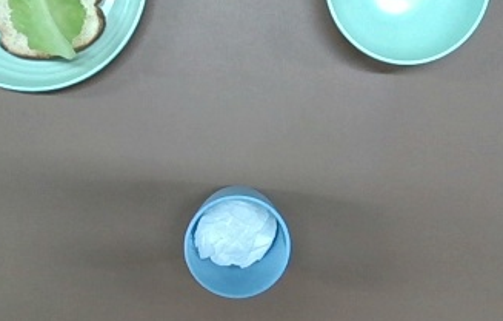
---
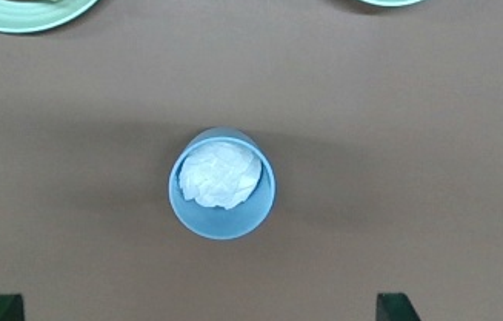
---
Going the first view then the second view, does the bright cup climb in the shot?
yes

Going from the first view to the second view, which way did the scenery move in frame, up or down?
up

